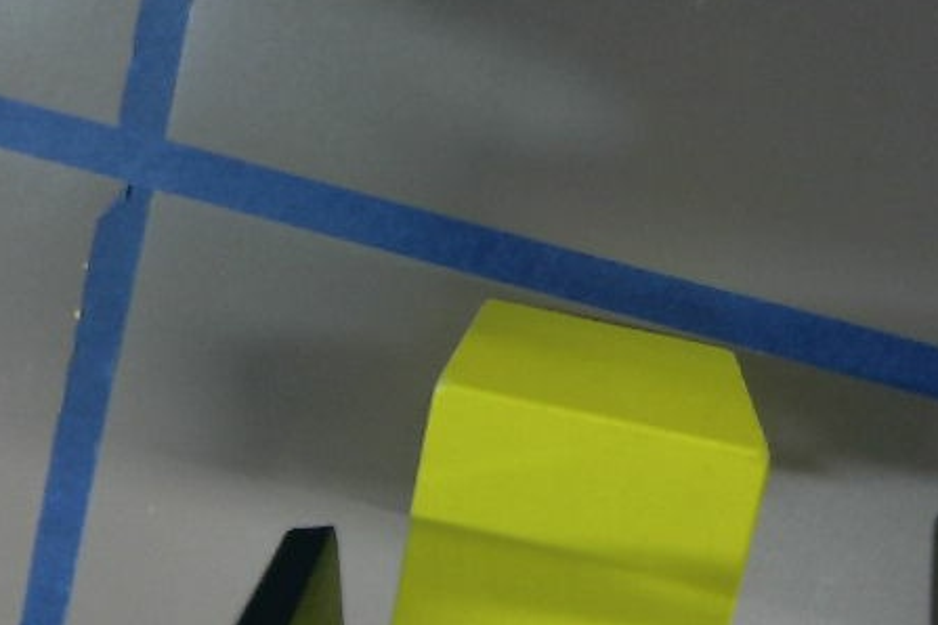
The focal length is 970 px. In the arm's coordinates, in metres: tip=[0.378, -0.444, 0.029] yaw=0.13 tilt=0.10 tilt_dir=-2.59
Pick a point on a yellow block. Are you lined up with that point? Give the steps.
Yellow block: pixel (580, 516)
Going straight down, the gripper lands at: (628, 542)
Error right in the picture ≈ -0.006 m
Error up in the picture ≈ 0.014 m
Picture right, in the arm's axes = (cos(yaw), sin(yaw)) = (cos(0.13), sin(0.13)) = (0.992, 0.130)
Picture up, in the arm's axes = (-sin(yaw), cos(yaw)) = (-0.130, 0.992)
Move = error right × picture right + error up × picture up = -0.006 × (0.992, 0.130) + 0.014 × (-0.130, 0.992) = (-0.008, 0.013) m
Goal = tip + move = (0.378, -0.444) + (-0.008, 0.013) = (0.370, -0.431) m
Distance to move = √((-0.008)² + 0.013²) = 0.015 m
Lined up (within 0.02 m)? 0.015 < 0.02, so yes
